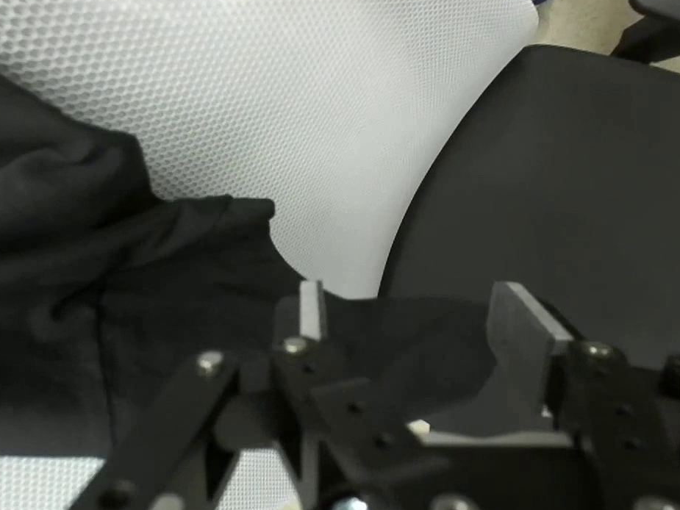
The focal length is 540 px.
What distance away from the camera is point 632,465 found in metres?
0.086

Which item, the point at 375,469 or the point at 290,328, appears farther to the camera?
the point at 290,328

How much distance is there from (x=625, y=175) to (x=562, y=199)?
2.63 inches

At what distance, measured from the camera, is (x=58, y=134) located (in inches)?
7.28

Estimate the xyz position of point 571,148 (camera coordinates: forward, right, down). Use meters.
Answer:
(0.562, 0.233, -0.108)

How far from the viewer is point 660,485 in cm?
8.1

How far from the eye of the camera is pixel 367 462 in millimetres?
84

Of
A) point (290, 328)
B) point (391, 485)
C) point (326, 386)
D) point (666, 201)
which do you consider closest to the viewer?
point (391, 485)

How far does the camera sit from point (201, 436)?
0.095 metres

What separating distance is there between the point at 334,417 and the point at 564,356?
0.067 meters

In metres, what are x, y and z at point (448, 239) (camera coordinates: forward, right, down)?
(0.565, 0.112, -0.016)

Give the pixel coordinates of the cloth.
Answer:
[20,312]

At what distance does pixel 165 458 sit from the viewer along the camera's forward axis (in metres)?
0.087

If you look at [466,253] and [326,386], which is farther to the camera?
[466,253]

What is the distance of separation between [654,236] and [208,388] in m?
0.570

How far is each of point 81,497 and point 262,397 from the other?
0.042 metres

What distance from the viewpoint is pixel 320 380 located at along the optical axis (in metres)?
0.112

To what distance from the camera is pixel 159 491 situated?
8.0 centimetres
